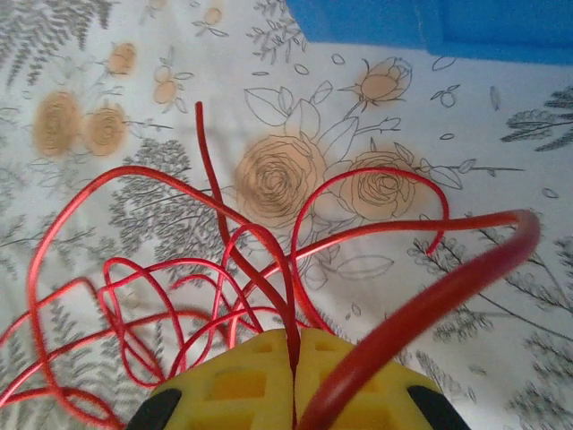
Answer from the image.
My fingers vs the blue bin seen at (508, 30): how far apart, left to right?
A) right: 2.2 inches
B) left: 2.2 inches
A
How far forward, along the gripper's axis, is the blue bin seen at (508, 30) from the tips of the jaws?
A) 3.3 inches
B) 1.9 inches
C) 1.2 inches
C
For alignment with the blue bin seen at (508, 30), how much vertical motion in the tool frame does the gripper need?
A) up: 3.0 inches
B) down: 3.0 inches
A
